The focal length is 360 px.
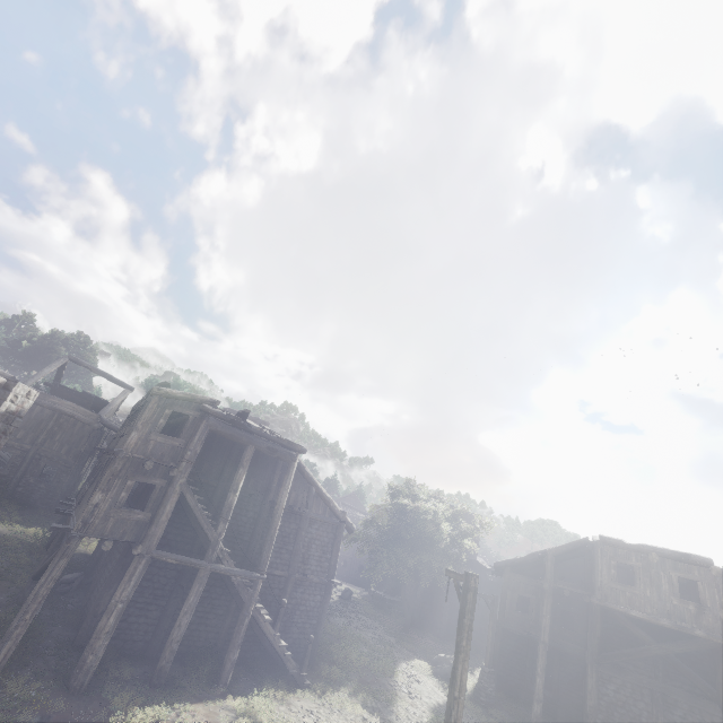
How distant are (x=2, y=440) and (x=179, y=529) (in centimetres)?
714

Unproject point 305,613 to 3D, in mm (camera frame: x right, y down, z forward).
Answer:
(-2806, 12670, 18141)

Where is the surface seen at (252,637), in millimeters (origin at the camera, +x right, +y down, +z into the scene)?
(-4962, 12571, 16453)

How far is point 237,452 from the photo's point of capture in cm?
1769

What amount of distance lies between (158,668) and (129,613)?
263cm

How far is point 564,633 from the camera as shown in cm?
2106

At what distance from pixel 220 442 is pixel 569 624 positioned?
26262 millimetres

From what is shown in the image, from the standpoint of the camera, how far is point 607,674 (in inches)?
700

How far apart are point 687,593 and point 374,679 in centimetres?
1763

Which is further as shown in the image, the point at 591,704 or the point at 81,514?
the point at 591,704

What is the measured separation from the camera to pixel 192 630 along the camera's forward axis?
15219 millimetres

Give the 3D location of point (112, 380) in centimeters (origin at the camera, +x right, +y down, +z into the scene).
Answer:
(-1962, 147, 2847)

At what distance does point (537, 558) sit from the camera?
76.6 ft

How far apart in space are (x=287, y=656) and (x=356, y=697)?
3.71 m

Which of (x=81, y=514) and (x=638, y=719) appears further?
(x=638, y=719)

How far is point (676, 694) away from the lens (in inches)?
651

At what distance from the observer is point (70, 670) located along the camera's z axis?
1188 centimetres

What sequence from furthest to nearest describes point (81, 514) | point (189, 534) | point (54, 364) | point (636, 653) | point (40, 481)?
point (54, 364)
point (40, 481)
point (636, 653)
point (189, 534)
point (81, 514)

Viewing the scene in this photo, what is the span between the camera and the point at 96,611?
13.5m

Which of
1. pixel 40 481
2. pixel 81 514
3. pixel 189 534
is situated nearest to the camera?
pixel 81 514

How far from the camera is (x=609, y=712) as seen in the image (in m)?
17.1

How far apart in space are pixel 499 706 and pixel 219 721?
1630 cm

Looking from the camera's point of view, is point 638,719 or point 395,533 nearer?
point 638,719
